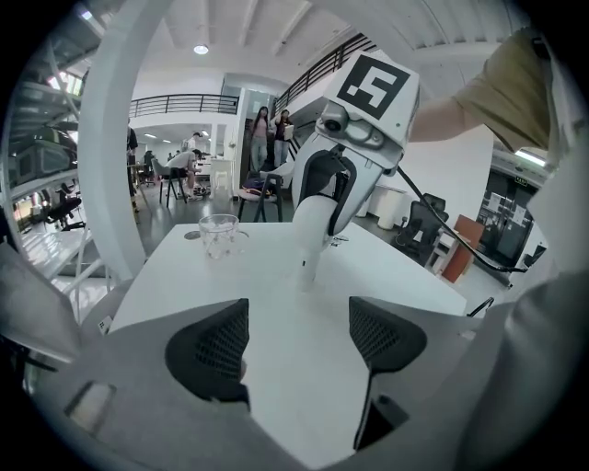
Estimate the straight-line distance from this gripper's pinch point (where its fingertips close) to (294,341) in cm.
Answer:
11.5

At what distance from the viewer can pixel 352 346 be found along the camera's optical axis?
16.1cm

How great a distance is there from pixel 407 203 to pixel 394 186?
467mm

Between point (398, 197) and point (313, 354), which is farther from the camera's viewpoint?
point (398, 197)

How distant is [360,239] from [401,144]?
0.47m

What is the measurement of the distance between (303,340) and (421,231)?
2.25 meters

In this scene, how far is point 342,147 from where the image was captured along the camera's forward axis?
0.15 metres

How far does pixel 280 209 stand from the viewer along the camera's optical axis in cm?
117.2

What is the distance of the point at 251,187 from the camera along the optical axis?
1.16 meters

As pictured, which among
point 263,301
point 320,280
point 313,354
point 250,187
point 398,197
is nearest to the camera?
point 313,354

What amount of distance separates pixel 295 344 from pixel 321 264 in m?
0.21

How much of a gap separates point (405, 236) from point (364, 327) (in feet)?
7.64

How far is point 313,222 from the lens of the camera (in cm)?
16.0

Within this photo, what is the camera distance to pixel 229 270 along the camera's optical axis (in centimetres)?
27.1

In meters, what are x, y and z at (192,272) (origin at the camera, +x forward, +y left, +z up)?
(0.240, 0.214, -0.086)

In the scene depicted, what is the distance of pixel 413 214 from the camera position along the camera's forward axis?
159.3 centimetres

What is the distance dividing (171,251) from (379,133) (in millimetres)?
458

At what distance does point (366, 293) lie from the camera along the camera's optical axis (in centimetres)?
26.5

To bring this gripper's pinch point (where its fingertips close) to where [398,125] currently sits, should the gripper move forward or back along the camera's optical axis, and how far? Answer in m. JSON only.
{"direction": "back", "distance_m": 0.028}

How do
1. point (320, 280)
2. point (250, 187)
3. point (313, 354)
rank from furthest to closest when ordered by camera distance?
point (250, 187)
point (320, 280)
point (313, 354)

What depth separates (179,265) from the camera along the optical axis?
0.25 meters

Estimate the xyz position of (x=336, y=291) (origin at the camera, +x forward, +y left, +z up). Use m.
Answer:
(0.265, -0.081, -0.123)

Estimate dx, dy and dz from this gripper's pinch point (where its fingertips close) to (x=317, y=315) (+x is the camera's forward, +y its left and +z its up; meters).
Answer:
(0.098, -0.027, -0.088)

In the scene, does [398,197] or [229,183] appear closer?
[398,197]

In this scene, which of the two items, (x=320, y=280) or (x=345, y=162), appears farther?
(x=320, y=280)

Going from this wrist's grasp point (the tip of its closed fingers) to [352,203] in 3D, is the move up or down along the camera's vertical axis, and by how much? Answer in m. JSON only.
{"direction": "up", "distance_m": 0.085}

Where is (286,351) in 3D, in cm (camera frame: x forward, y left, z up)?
(14.9, 1.3, -16.0)
